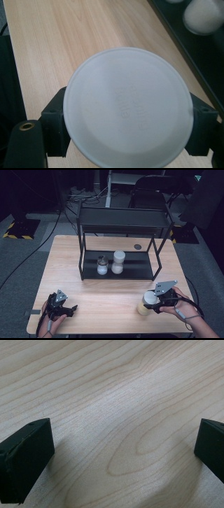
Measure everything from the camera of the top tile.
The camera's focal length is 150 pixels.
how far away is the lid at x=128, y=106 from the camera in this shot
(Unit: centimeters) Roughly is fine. 8 centimeters.
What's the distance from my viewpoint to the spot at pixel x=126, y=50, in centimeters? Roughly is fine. Maybe 9 centimeters.
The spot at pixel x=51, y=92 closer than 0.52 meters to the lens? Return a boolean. true
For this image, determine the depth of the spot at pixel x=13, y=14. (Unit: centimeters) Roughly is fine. It's roughly 30 centimeters from the lens.
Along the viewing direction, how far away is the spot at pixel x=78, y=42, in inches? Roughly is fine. Depth: 11 inches.
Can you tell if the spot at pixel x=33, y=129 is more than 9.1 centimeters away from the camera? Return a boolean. false
